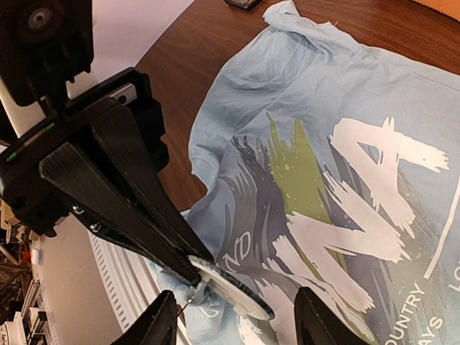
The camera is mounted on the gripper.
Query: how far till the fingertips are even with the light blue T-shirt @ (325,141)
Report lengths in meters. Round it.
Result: 0.16m
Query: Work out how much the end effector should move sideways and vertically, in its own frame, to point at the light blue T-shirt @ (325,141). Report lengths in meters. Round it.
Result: 0.09m right; 0.02m up
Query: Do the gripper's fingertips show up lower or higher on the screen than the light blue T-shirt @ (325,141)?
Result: lower
